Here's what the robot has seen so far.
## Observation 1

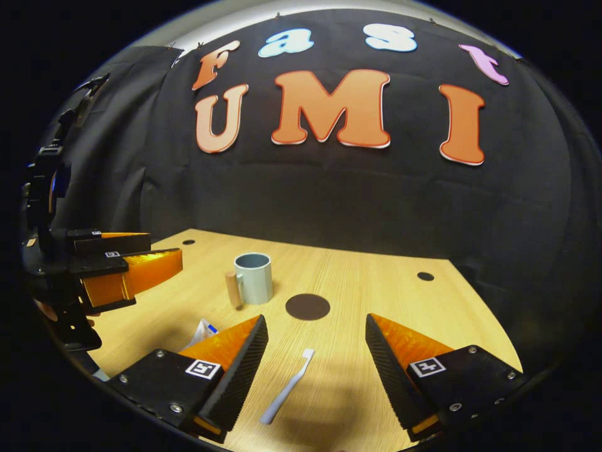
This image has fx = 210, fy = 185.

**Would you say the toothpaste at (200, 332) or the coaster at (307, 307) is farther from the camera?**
That would be the coaster.

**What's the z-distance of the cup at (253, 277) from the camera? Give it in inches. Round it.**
Somewhere near 14 in.

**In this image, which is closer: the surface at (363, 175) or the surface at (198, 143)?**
The surface at (363, 175) is nearer.

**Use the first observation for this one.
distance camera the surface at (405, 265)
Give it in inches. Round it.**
The camera is 21 in from the surface at (405, 265).

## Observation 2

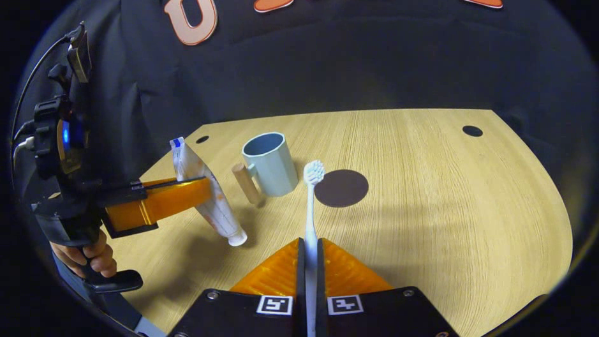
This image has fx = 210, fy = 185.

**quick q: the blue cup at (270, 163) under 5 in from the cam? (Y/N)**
N.

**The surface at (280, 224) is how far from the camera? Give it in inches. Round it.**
12 in, roughly.

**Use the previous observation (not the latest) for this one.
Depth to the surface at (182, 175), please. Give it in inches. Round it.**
The surface at (182, 175) sits about 31 in away.

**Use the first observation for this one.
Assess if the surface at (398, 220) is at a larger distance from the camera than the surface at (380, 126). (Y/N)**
Y.

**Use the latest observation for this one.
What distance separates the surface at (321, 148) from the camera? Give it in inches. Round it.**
I'd say 18 in.

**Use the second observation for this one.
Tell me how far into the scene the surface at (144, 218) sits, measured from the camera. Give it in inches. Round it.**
Roughly 6 in from the viewpoint.

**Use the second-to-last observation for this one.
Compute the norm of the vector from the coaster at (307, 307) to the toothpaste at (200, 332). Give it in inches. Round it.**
They're about 9 in apart.

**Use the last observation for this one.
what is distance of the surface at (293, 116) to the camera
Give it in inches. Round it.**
26 in, roughly.

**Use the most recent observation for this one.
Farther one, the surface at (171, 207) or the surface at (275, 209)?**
The surface at (275, 209) is the farther one.

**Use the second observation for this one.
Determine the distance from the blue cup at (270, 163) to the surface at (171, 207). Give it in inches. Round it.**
approx 7 in

